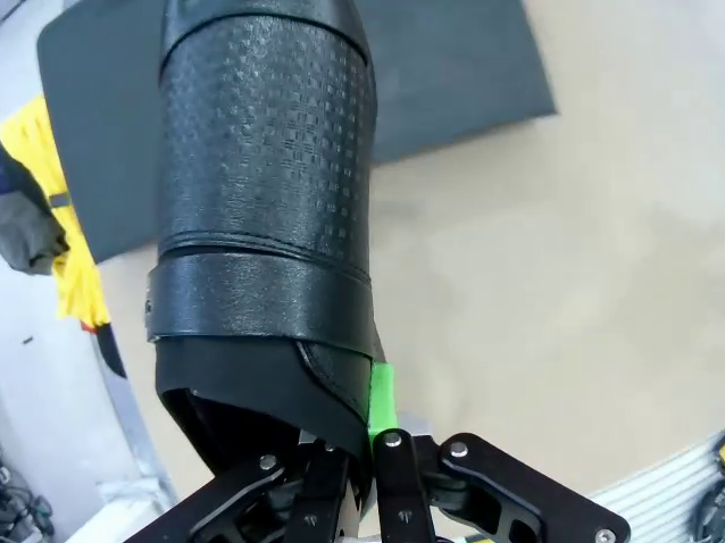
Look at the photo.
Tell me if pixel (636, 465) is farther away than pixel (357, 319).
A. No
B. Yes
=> B.
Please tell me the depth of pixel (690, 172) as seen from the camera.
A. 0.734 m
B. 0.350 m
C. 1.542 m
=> B.
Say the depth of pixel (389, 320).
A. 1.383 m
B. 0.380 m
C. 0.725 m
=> B.
